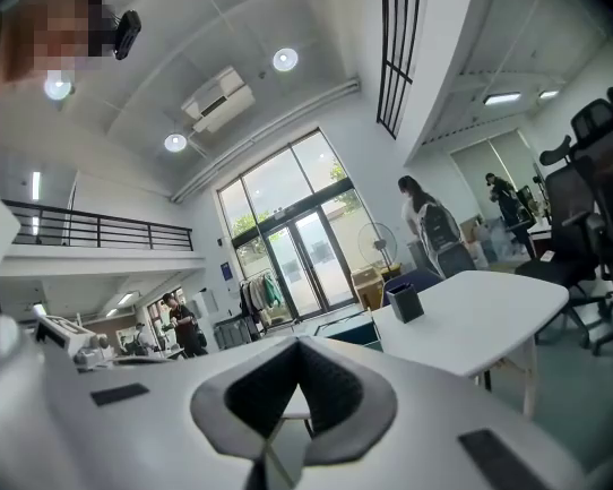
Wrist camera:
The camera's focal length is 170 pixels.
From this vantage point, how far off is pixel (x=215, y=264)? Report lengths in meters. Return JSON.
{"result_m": 4.456}
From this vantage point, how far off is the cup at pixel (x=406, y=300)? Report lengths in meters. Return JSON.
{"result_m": 0.565}
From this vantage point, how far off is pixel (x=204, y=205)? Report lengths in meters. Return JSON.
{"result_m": 4.734}
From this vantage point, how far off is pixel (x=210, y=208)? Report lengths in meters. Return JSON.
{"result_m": 4.646}
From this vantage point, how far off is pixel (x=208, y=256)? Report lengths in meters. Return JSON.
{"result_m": 4.534}
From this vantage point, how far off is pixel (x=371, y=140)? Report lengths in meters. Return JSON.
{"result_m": 3.676}
